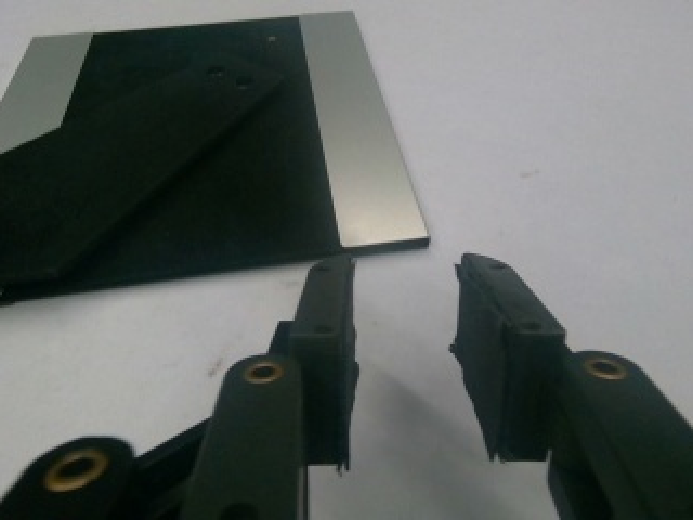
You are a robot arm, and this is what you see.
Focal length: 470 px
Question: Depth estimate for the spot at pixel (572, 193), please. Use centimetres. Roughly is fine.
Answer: 17cm

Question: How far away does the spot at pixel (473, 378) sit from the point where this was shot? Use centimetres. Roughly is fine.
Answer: 8cm

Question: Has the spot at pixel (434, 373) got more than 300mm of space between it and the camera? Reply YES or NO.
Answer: NO

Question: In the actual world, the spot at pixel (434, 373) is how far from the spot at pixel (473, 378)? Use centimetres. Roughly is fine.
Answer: 5cm

